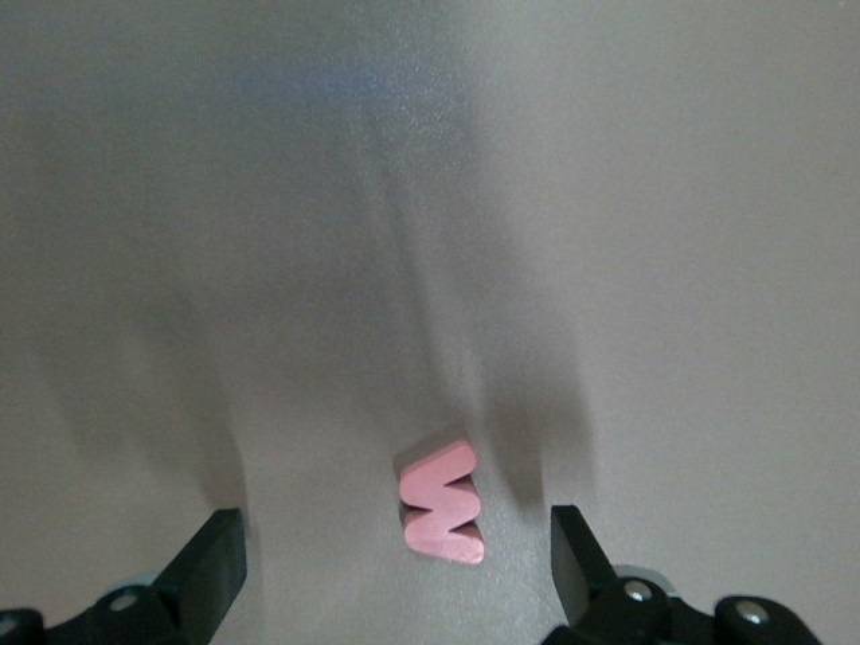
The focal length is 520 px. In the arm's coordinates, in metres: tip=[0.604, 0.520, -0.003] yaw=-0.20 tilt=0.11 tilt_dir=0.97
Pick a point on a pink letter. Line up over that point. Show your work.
Pink letter: at (444, 503)
Where the gripper would land: (398, 513)
Offset right in the picture ≈ 0.013 m
Offset up in the picture ≈ 0.008 m
Picture right, in the arm's axes = (cos(yaw), sin(yaw)) = (cos(-0.20), sin(-0.20)) = (0.980, -0.199)
Picture up, in the arm's axes = (-sin(yaw), cos(yaw)) = (0.199, 0.980)
Move = offset right × picture right + offset up × picture up = 0.013 × (0.980, -0.199) + 0.008 × (0.199, 0.980) = (0.014, 0.005) m
Target = tip + move = (0.604, 0.520) + (0.014, 0.005) = (0.618, 0.525) m
Distance to move = √(0.014² + 0.005²) = 0.015 m
Lined up before moving (within 0.02 m)? 0.015 < 0.02, so yes
